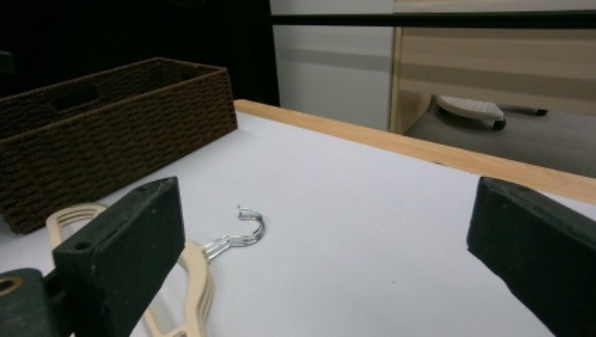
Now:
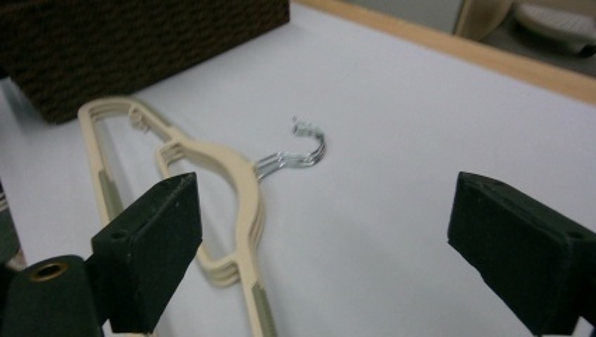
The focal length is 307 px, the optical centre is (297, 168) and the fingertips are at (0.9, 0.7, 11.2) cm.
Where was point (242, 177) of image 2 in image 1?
[193, 258]
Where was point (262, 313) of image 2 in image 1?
out of view
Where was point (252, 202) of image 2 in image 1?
[201, 279]
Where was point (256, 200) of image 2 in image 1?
[204, 276]
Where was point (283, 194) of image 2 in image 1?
[229, 270]
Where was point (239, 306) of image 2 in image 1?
out of view
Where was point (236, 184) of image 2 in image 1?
[188, 265]
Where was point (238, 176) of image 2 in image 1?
[189, 258]
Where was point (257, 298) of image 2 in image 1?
out of view
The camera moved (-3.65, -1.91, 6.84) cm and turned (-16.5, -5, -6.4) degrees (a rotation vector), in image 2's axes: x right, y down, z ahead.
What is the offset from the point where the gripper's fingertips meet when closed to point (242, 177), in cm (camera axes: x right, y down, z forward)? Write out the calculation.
Match in image 1: (193, 258)
Lens distortion: small
With the camera's turn undone = (193, 258) rotated by (16.5, 5, 6.4) degrees = (221, 156)
Disparity in x = 221 - 242 = -21 px
Pixels from centre = 221 - 297 = -76 px
Depth = (focal length × move right - pixels from centre × move ahead) / disparity = (307 × (-3.65) - (-76) × 6.84) / (-21) = (-1120.55 - (-519.84)) / (-21) = -600.71 / (-21) = 28.6 cm
Right of the camera = (x - centre x) × depth / focal length = (242 - 297) × 28.6 / 307 = -5.1 cm
Down from the camera = (y - centre y) × depth / focal length = (177 - 168) × 28.6 / 307 = 0.8 cm
Offset = (right, down, depth) - fingertips = (-5.1, 0.8, 28.6) - (0.9, 0.7, 11.2) = (-6.0, 0.1, 17.4) cm
Would the fingertips close on that exact spot? no
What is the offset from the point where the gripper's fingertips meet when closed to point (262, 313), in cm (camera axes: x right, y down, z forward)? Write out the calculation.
Match in image 1: out of view, so can't triangulate
Depth ≈ 20.1 cm
Right of the camera = (x - centre x) × depth / focal length = (262 - 297) × 20.1 / 307 = -2.3 cm
Down from the camera = (y - centre y) × depth / focal length = (313 - 168) × 20.1 / 307 = 9.5 cm
Offset = (right, down, depth) - fingertips = (-2.3, 9.5, 20.1) - (0.9, 0.7, 11.2) = (-3.2, 8.8, 8.9) cm
Would the fingertips close on that exact spot? no
